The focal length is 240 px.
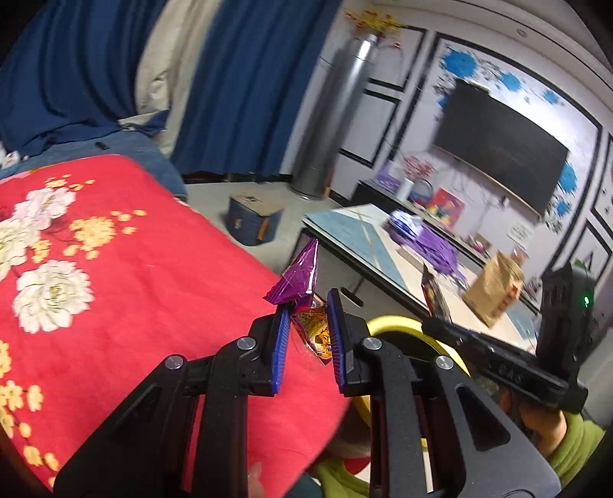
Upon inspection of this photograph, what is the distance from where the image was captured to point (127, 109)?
98.8 centimetres

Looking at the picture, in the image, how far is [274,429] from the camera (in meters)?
0.143

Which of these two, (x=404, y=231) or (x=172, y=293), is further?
(x=404, y=231)

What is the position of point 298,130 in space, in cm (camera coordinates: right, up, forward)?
(-8.1, 117.0, 224.9)

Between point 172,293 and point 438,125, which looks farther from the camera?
point 438,125

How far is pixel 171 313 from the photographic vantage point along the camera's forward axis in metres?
0.200

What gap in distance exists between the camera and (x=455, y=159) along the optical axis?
5.640 feet

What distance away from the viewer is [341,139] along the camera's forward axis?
2206 mm

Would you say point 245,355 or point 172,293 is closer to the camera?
point 245,355

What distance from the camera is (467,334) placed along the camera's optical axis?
0.148 meters

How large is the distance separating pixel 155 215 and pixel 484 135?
227.9cm

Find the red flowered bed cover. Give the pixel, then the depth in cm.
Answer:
(127, 290), 19.3 cm

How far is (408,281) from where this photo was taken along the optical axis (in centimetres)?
75.4

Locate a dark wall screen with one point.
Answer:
[498,141]

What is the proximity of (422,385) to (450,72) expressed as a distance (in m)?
2.590

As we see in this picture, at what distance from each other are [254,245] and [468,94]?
2217 mm

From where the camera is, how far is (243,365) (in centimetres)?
7.0

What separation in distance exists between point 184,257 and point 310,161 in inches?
86.07

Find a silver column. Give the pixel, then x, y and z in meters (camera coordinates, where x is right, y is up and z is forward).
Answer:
(333, 114), at (0.260, 1.245, 2.027)

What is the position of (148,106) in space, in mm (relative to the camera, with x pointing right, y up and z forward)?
(-985, 857, 1035)
